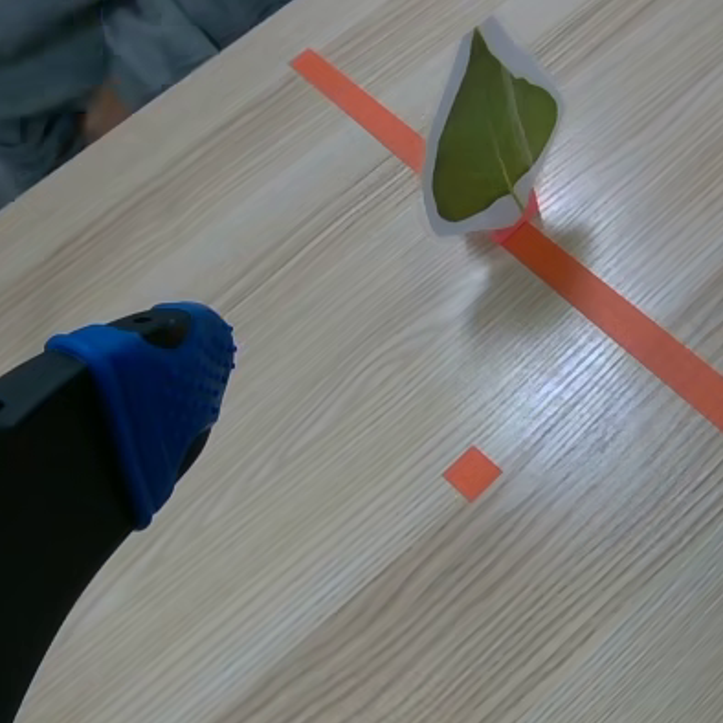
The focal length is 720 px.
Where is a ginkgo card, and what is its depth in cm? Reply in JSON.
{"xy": [494, 129], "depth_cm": 30.7}
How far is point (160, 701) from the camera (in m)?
0.31
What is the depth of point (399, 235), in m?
0.40
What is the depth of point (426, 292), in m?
0.37
